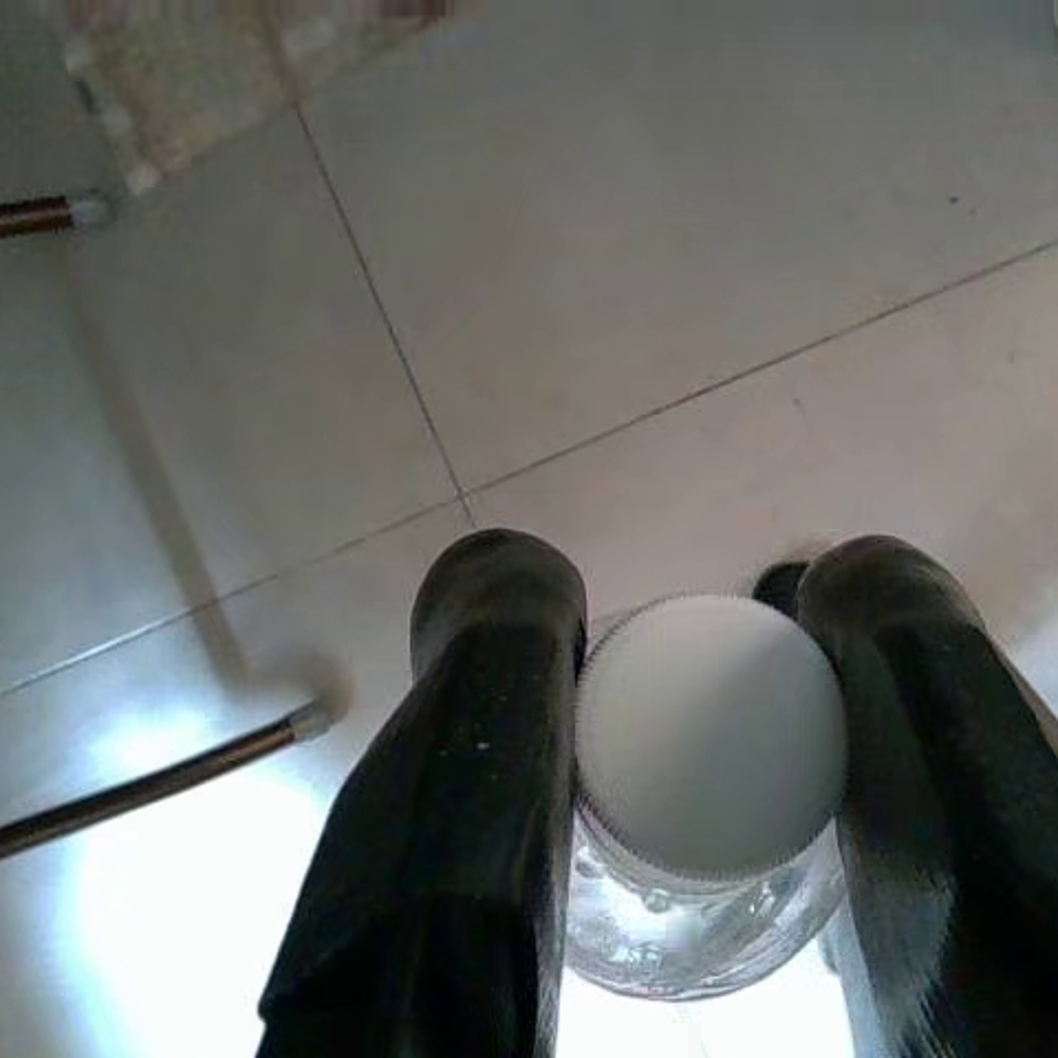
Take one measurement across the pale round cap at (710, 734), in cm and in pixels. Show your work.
Actual size ≈ 2.5 cm
Edge pixels: (710, 598), (710, 878)
Size in the image = 878 − 598 = 280 px
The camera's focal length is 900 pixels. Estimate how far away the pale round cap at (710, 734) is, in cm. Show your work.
Distance = focal length × actual size / size in the image = 900 × 2.5 / 280 = 8.0 cm
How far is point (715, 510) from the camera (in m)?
0.648
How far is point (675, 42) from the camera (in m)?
0.606
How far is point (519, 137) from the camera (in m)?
0.634
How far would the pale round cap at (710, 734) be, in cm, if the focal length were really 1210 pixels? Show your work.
Distance = focal length × actual size / size in the image = 1210 × 2.5 / 280 = 10.8 cm
